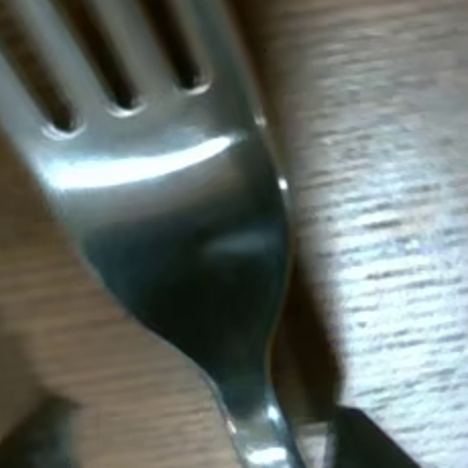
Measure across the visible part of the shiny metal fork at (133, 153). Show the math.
Real span ~ 2.7 cm
Edges: (52, 208), (252, 75)
Span in the image = sqrt((252 - 52)**2 + (208 - 75)**2) = 240 px
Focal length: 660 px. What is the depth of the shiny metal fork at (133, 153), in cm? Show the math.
Depth = focal length * real span / span in the image = 660 * 2.7 / 240 = 7.4 cm
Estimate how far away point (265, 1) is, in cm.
6.7
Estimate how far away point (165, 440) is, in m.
0.10
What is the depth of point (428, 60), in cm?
7.2
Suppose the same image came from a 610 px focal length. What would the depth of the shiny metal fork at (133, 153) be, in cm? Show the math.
Depth = focal length * real span / span in the image = 610 * 2.7 / 240 = 6.9 cm
